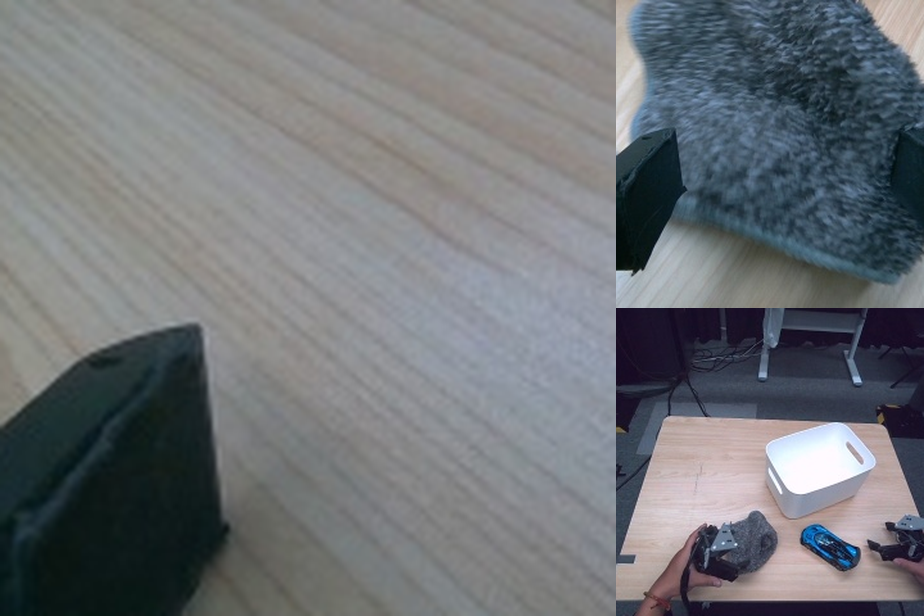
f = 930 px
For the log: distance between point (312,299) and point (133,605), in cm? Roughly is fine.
5 cm
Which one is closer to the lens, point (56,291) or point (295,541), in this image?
point (295,541)
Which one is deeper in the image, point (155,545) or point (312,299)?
point (312,299)
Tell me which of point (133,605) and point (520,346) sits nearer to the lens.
point (133,605)
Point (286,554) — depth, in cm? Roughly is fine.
10 cm
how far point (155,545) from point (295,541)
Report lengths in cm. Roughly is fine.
3 cm
